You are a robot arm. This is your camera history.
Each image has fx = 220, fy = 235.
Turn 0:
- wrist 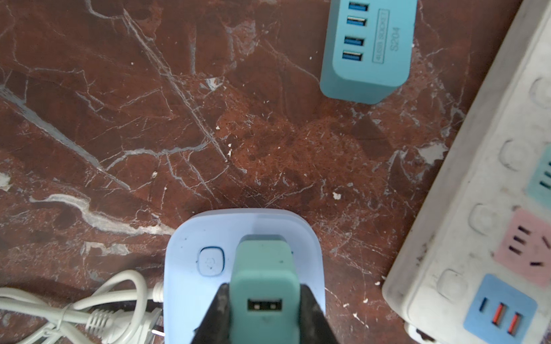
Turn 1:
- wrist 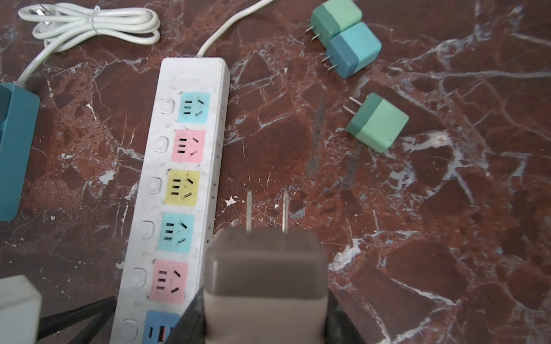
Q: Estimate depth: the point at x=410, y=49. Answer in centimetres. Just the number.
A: 28.2
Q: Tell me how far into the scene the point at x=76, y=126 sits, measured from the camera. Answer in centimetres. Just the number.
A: 27.8
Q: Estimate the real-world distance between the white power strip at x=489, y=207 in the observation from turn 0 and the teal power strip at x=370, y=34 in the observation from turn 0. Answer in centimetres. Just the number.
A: 12.4
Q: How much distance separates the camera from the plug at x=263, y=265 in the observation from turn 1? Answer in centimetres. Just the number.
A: 6.8
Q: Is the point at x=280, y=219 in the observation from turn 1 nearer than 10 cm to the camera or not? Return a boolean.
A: False
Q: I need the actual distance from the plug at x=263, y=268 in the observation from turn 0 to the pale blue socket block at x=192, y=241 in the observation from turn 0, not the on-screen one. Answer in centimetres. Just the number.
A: 6.9
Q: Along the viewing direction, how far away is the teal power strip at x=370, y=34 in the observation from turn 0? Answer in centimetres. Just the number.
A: 14.7
